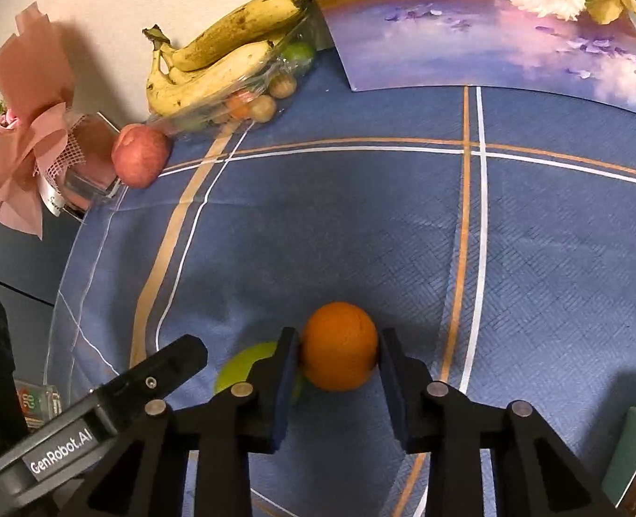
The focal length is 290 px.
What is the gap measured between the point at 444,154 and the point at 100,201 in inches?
19.94

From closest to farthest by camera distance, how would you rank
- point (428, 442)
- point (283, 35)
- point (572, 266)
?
point (428, 442)
point (572, 266)
point (283, 35)

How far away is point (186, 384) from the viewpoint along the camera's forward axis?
16.6 centimetres

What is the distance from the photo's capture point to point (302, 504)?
109mm

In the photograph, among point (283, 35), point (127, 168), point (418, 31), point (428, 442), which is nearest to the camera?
point (428, 442)

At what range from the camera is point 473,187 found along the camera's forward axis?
131 mm

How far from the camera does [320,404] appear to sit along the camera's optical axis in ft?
0.420

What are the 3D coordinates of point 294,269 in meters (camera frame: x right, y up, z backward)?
(-0.013, -0.006, -0.160)

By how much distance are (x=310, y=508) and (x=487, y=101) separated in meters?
0.267

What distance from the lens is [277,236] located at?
0.174 metres

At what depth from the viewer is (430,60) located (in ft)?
0.513

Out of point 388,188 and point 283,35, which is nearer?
point 388,188

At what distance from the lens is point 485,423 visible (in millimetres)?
59

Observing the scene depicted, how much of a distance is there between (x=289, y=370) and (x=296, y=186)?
4.92 inches

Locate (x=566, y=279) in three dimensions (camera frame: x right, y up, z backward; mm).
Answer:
(112, -9, -94)

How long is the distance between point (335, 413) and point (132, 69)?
523 mm

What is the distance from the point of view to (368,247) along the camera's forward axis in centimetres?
14.5

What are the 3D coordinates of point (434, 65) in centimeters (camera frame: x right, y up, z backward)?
(8.0, 13.8, -15.9)

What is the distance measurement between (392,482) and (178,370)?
0.359ft

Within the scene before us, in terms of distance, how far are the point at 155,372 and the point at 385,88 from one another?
0.232 m

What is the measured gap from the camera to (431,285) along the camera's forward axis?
0.124 meters

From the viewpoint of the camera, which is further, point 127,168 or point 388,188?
point 127,168

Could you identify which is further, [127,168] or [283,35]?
[127,168]
